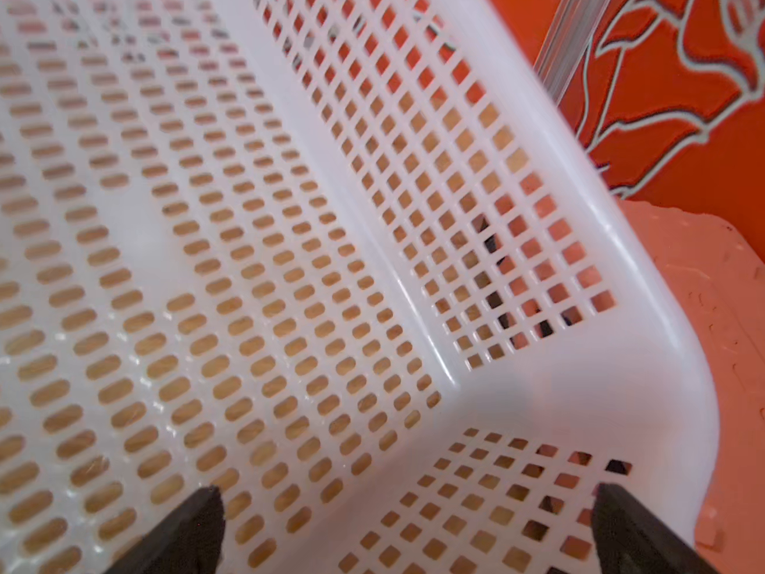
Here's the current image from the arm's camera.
Please estimate the fingertips' distance from the pale perforated plastic basket at column 649, row 319. [cm]
Looks like 10.9 cm.
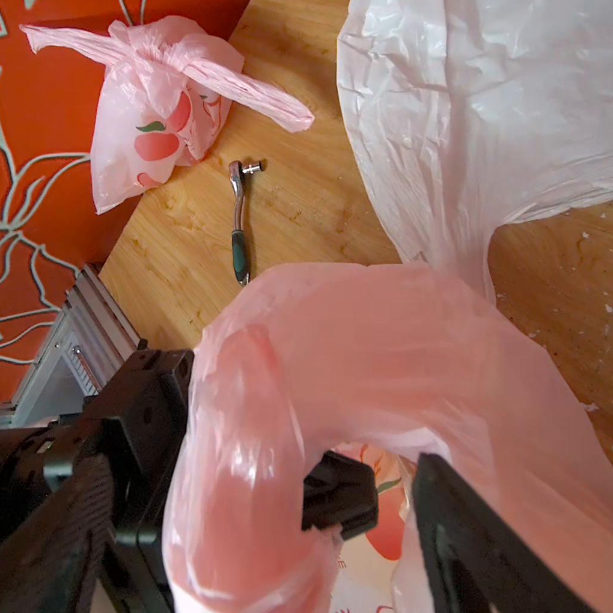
Please estimate the fingertips' distance from the small ratchet at column 238, row 233. [cm]
Looks like 41.4 cm.
